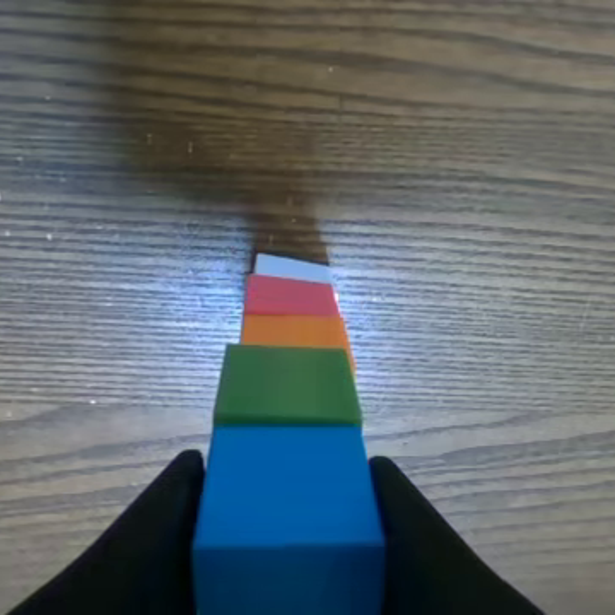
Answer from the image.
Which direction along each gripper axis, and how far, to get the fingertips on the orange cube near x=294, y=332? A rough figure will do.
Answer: 0 centimetres to the right / 1 centimetre up / 4 centimetres forward
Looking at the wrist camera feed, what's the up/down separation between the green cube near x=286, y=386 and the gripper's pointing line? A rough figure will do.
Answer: 1 centimetre up
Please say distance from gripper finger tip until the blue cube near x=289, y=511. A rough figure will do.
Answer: 2 centimetres
